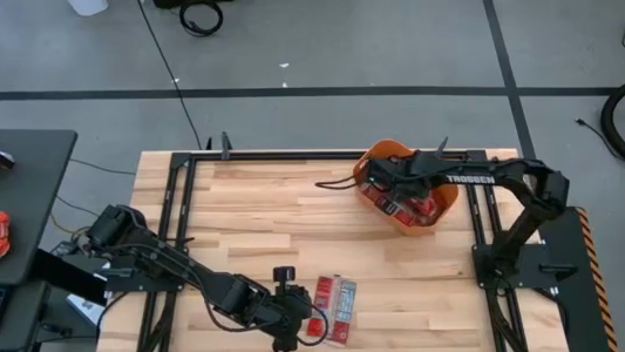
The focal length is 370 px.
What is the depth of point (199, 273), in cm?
66.6
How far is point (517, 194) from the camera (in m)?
0.700
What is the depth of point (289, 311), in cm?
68.5
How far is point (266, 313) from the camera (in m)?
0.678
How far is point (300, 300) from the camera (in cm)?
76.6
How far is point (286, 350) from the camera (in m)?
0.783
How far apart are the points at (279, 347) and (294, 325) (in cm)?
12.6
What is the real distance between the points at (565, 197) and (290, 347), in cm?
60.9
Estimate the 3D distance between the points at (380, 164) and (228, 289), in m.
0.422
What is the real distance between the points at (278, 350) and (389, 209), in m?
0.439
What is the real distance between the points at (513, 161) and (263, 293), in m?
0.529
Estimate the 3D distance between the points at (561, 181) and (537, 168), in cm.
4.6
